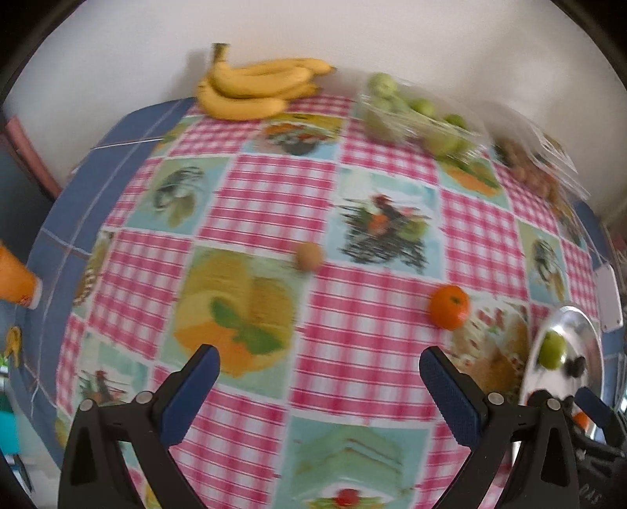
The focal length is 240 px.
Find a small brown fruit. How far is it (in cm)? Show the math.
Position in the image: (309, 257)
Opposite edges: (294, 257), (324, 257)
Span in the image = 324 - 294 = 30 px
Actual span ≈ 2.5 cm
Distance = focal length * actual span / span in the image = 240 * 2.5 / 30 = 20.0 cm
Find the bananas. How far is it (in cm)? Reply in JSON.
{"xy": [255, 88], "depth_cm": 26.2}
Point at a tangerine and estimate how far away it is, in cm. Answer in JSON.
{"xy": [450, 307], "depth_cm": 17.0}
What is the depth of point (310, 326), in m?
0.19
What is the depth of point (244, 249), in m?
0.22
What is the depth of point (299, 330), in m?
0.19
